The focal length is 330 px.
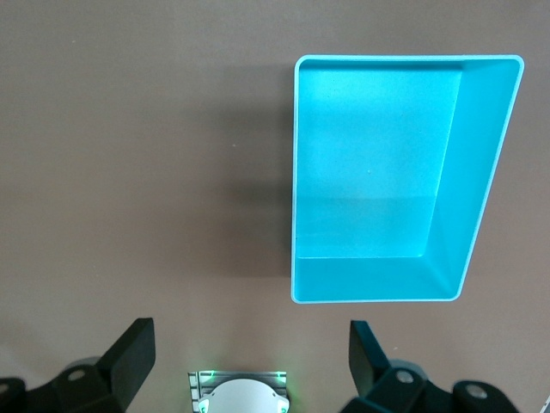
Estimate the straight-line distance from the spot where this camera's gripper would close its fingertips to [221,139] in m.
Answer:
0.353

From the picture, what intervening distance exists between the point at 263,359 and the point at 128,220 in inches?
14.55

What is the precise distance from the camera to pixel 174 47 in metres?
0.424

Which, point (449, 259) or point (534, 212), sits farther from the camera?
point (534, 212)

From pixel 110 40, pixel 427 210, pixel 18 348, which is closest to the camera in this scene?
pixel 110 40

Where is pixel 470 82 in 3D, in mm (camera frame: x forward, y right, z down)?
(425, 249, -162)

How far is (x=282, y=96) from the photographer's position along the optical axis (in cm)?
45.1

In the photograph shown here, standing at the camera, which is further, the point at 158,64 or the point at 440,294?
the point at 440,294

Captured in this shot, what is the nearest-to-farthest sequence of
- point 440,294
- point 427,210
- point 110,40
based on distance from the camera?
point 110,40
point 440,294
point 427,210

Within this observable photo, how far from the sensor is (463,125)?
0.441 meters

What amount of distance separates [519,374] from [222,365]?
61.2 cm

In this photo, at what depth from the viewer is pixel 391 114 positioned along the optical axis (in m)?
0.461

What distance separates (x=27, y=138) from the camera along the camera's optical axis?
467 millimetres

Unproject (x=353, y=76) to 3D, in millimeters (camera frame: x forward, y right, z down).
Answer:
(440, 102, -175)

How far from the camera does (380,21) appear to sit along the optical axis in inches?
16.36

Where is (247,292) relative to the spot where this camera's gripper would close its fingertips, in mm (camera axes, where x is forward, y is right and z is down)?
(421, -41, 90)

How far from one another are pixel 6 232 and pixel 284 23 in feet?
1.742

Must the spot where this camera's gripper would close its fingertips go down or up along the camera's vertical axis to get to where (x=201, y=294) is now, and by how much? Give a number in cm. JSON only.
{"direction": "down", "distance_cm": 9.3}

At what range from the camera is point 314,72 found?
438 mm

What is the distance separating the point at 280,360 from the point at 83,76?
1.921ft

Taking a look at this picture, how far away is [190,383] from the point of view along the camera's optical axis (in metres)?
0.676

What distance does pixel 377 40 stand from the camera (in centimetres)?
42.4

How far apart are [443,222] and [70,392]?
504 millimetres

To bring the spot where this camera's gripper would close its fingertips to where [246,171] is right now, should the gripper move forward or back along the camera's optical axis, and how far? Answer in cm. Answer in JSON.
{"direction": "forward", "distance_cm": 32.9}

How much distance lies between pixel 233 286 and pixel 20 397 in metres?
0.487

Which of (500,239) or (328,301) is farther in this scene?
(500,239)

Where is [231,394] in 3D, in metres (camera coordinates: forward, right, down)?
(0.637, -0.088, 0.360)
